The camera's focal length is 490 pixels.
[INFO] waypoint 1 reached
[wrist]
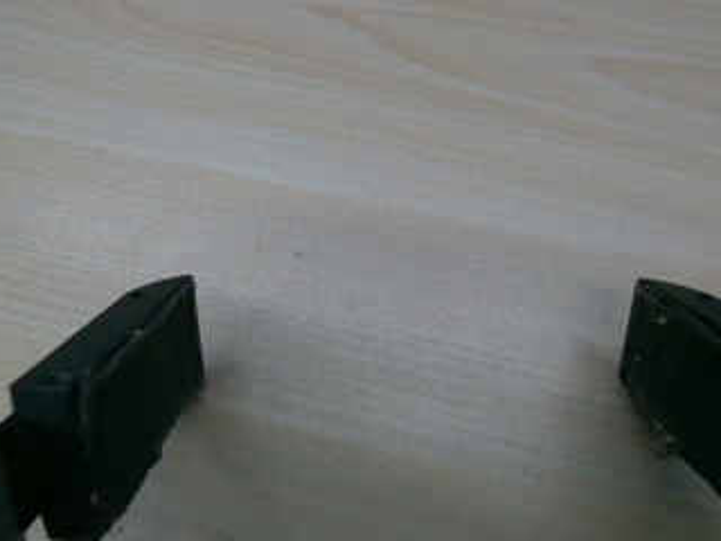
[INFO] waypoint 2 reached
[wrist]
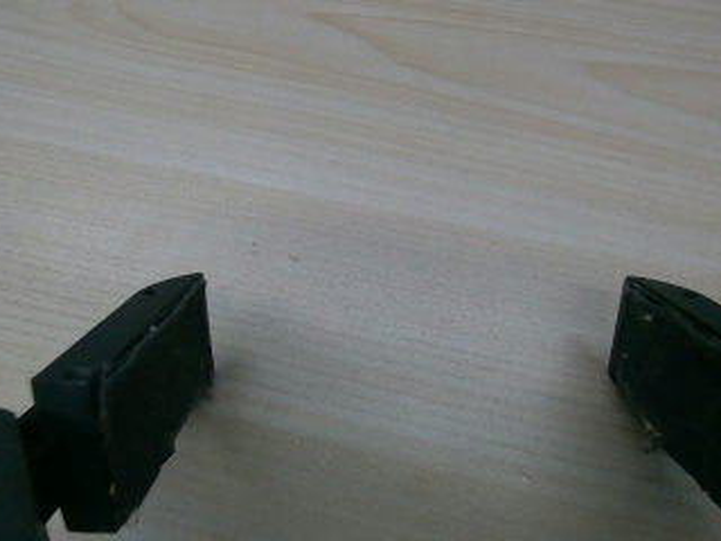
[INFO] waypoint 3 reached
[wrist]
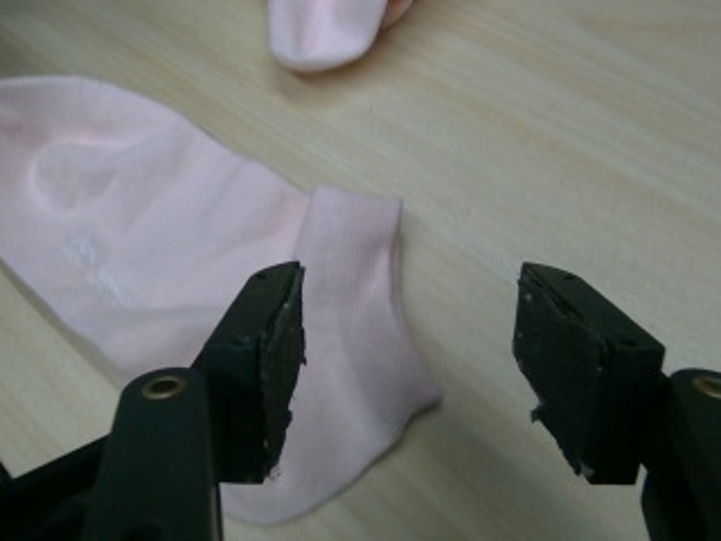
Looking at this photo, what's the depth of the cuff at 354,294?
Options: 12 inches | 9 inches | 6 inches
6 inches
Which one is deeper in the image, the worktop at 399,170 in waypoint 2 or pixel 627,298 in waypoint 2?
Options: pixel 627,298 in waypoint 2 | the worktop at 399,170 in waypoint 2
the worktop at 399,170 in waypoint 2
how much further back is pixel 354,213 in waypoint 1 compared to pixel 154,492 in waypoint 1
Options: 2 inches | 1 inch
1 inch
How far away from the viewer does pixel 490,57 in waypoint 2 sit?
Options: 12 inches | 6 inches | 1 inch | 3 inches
6 inches
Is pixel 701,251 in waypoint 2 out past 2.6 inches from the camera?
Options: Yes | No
Yes
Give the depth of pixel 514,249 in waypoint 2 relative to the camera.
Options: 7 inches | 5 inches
5 inches
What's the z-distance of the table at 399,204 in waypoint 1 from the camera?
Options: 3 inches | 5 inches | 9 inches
5 inches
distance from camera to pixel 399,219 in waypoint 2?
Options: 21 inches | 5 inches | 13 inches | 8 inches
5 inches
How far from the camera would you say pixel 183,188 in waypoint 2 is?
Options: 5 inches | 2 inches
5 inches
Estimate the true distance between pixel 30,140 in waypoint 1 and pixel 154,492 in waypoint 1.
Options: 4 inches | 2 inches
4 inches
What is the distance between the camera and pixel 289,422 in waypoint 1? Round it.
4 inches
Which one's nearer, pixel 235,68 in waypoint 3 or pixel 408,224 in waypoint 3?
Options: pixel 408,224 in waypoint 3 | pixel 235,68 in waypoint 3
pixel 408,224 in waypoint 3
